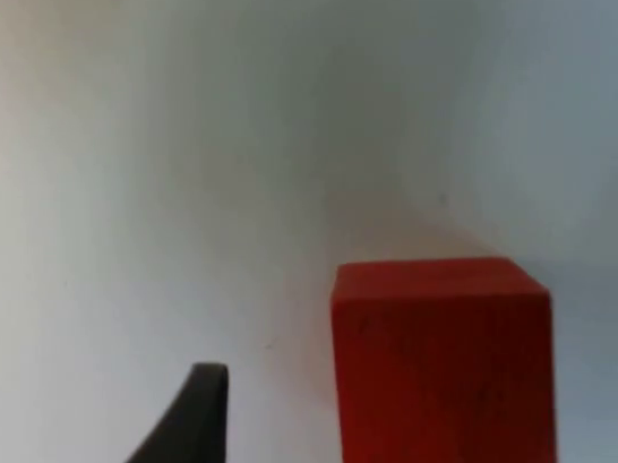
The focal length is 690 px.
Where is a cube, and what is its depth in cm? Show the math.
Location: (443, 368)
Edges: (335, 374), (553, 368)
Span in the image = √((553 − 335)² + (374 − 368)²) = 218 px
Actual span ≈ 4.8 cm
Depth = focal length × actual span ÷ span in the image = 690 × 4.8 ÷ 218 = 15.2 cm
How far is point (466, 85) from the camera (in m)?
0.198
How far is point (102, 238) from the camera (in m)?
0.218
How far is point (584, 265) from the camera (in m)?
0.197
